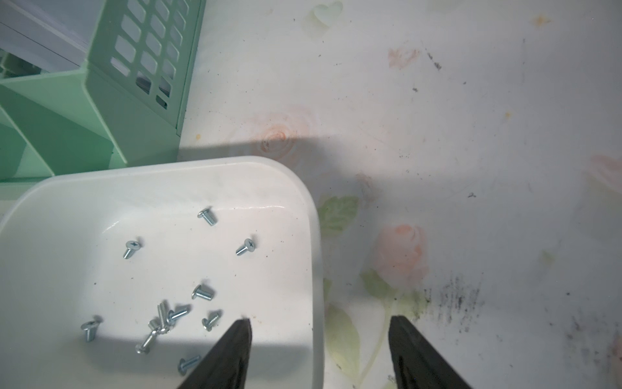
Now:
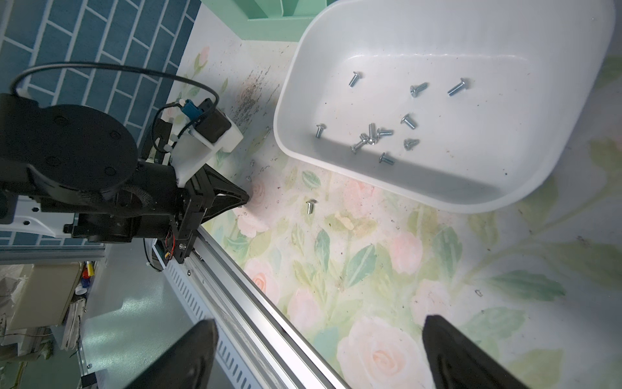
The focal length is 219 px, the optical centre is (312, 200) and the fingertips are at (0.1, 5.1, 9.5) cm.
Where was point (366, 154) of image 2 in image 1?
[163, 348]
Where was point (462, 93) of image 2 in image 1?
[249, 253]
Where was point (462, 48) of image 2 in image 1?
[233, 201]
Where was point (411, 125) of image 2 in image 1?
[206, 297]
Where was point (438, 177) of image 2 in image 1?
[254, 354]
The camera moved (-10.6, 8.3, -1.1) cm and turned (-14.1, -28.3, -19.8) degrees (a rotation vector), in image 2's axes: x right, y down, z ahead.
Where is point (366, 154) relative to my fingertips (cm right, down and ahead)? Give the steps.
Same point in image 1: (163, 348)
Lens distortion: small
With the camera's turn undone = (163, 348) rotated by (14.1, 28.3, 19.8) degrees = (273, 234)
Disparity in x = 273 - 366 = -93 px
Pixels from centre = 273 - 312 = -39 px
Depth = (focal length * move right - pixels from centre * move ahead) / disparity = (219 * (-10.6) - (-39) * (-1.1)) / (-93) = (-2321.4 - 42.9) / (-93) = -2364.3 / (-93) = 25.4 cm
Right of the camera: about 6.2 cm
Down from the camera: about -5.0 cm
Offset = (right, down, depth) - fingertips = (6.2, -5.0, 25.4) - (0.1, 5.1, 9.5) = (6.1, -10.1, 15.9) cm
Is that point where the fingertips would close? no
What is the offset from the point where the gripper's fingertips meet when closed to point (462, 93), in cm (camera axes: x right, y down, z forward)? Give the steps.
Same point in image 1: (249, 253)
Lens distortion: small
With the camera's turn undone = (249, 253) rotated by (14.1, 28.3, 19.8) degrees = (354, 193)
Disparity in x = 354 - 462 = -108 px
Pixels from centre = 354 - 312 = 42 px
Depth = (focal length * move right - pixels from centre * move ahead) / disparity = (219 * (-10.6) - 42 * (-1.1)) / (-108) = (-2321.4 - (-46.2)) / (-108) = -2275.2 / (-108) = 21.1 cm
Right of the camera: about 14.4 cm
Down from the camera: about -9.6 cm
Offset = (right, down, depth) - fingertips = (14.4, -9.6, 21.1) - (0.1, 5.1, 9.5) = (14.3, -14.7, 11.6) cm
Is that point where the fingertips would close? no
